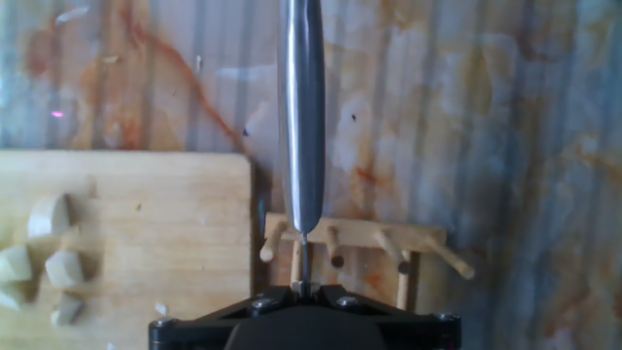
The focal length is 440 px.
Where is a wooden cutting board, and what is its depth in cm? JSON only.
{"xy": [158, 236], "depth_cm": 37.0}
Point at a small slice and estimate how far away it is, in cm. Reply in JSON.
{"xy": [63, 267], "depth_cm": 35.0}
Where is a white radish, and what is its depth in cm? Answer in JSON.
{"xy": [49, 222], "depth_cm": 34.0}
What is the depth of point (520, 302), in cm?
39.7
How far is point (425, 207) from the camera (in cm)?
38.9
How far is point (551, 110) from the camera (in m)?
0.39
